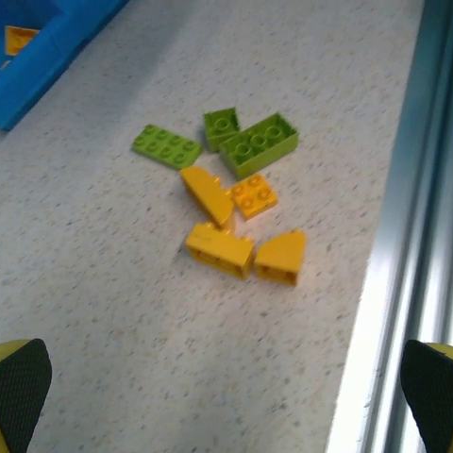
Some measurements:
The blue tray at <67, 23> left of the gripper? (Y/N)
Y.
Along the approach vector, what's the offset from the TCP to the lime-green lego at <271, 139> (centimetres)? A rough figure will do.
25 centimetres in the pointing direction.
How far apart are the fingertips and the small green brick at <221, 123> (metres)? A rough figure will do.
Close to 0.28 metres.
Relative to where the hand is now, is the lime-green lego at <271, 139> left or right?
Right, judging by the image.
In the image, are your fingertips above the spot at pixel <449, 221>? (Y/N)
N.
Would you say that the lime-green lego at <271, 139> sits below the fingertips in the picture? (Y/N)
N.
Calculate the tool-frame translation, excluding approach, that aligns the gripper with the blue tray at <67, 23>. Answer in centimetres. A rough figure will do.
You'd move 17 centimetres left and 9 centimetres up.
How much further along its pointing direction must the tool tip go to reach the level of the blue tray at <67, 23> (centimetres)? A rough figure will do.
About 38 centimetres along the axis.
